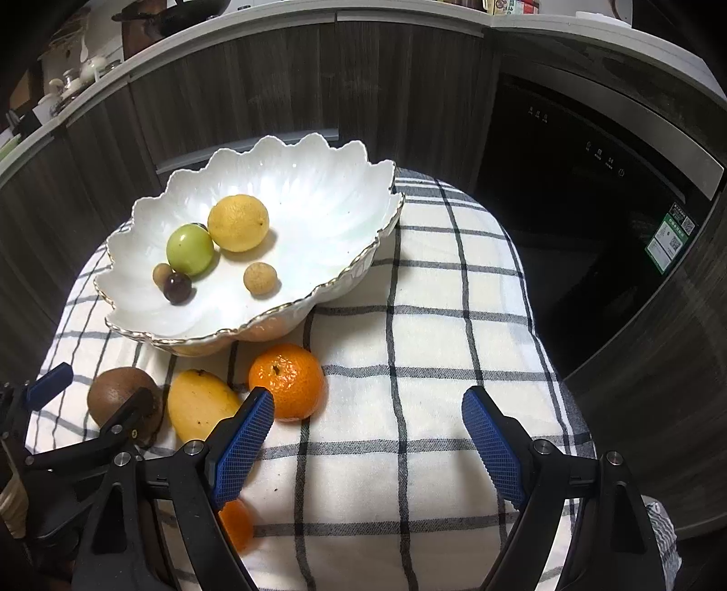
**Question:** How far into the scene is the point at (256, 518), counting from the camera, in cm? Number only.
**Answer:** 12.8

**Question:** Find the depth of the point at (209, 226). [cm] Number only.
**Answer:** 22.0

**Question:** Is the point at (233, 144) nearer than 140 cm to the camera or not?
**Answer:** yes

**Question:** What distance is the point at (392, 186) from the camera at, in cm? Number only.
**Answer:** 22.1

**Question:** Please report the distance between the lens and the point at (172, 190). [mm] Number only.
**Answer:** 250

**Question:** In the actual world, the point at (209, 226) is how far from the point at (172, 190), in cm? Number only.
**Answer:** 11.3

